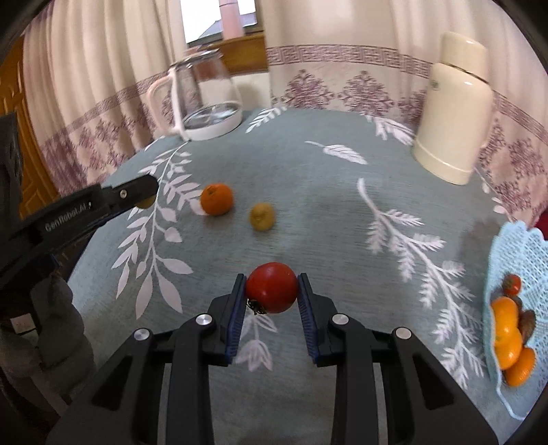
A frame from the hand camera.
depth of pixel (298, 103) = 482 mm
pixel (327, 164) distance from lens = 283 mm
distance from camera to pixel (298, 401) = 109 mm
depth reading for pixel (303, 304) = 96 mm
